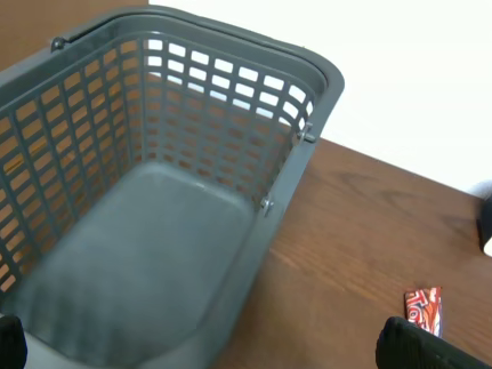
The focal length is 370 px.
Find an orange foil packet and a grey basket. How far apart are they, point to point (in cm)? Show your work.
Orange foil packet: pixel (422, 303), depth ≈ 50.5 cm
Grey basket: pixel (78, 187), depth ≈ 52.1 cm
Offset in the image plane ≈ 50.3 cm
Depth offset = 52.1 - 50.5 = 1.6 cm
Distance = √(offset in the image plane² + depth offset²) = √(50.3² + 1.6²) = 50.3 cm
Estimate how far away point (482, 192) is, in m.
0.695
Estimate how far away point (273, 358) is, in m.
0.467
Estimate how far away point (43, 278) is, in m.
0.489
